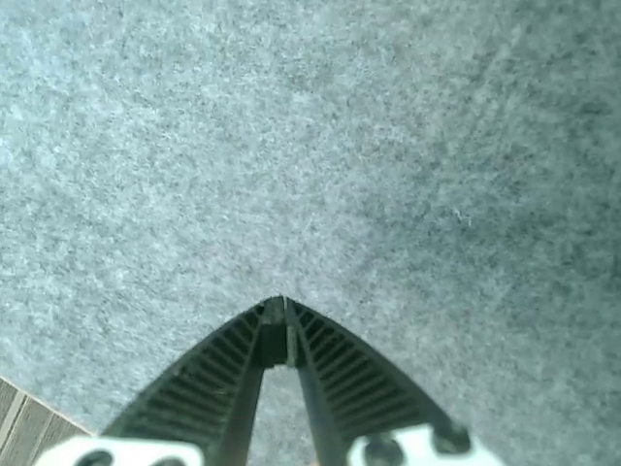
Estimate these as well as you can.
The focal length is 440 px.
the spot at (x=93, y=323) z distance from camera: 0.210 m.
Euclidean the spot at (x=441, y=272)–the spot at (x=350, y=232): 0.041 m.
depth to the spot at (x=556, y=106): 0.167 m.
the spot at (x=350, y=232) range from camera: 0.186 m.
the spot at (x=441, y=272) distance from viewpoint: 0.183 m.
